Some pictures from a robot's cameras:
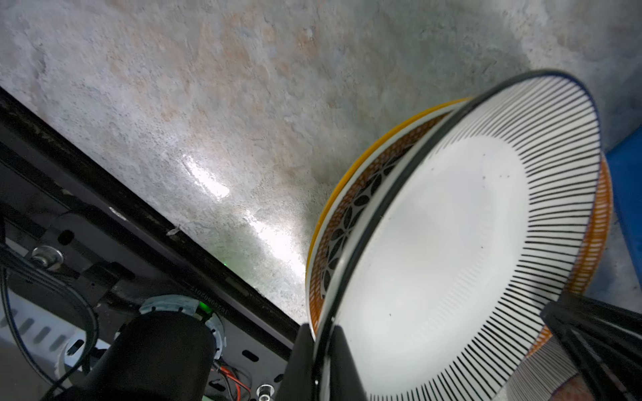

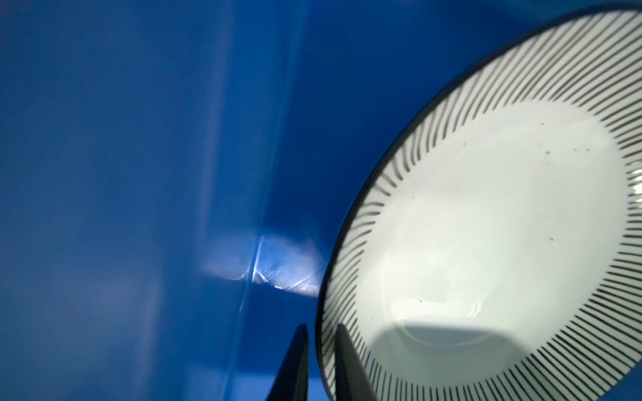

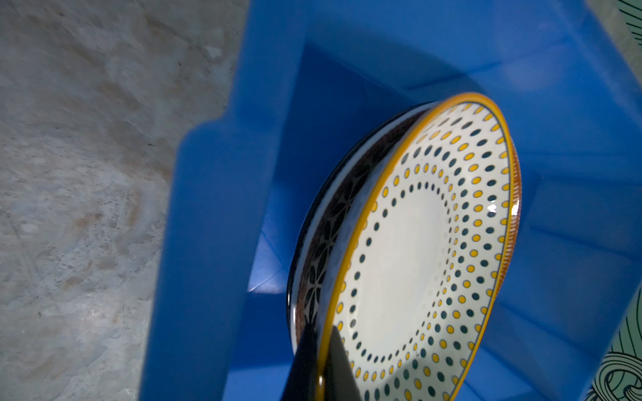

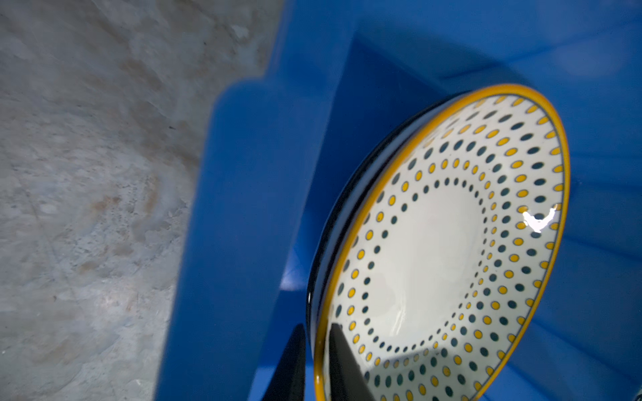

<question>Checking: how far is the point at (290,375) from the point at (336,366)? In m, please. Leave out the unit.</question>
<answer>0.015</answer>
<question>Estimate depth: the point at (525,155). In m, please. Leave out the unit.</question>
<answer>0.142</answer>
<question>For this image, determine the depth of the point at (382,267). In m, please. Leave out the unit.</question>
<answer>0.130</answer>
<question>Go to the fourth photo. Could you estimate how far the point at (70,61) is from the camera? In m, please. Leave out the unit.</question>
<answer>0.097</answer>
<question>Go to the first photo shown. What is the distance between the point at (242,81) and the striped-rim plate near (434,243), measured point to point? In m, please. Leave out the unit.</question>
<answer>0.155</answer>
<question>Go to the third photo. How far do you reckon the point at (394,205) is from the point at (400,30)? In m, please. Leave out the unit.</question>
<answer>0.082</answer>
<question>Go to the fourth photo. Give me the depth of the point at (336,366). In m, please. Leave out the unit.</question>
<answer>0.072</answer>
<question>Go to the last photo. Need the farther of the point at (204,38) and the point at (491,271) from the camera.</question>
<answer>point at (491,271)</answer>
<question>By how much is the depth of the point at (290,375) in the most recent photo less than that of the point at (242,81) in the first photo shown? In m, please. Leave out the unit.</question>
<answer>0.068</answer>
